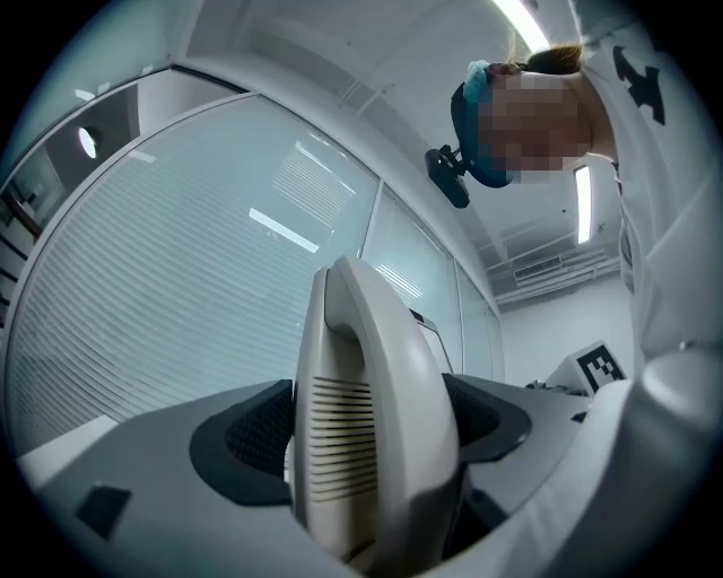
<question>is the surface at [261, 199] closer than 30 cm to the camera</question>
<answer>No</answer>
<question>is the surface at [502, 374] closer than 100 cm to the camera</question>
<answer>No</answer>
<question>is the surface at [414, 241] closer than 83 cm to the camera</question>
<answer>No</answer>
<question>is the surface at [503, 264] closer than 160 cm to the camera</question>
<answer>No</answer>
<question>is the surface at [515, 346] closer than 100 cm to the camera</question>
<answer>No</answer>
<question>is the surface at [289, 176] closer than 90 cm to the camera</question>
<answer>Yes</answer>
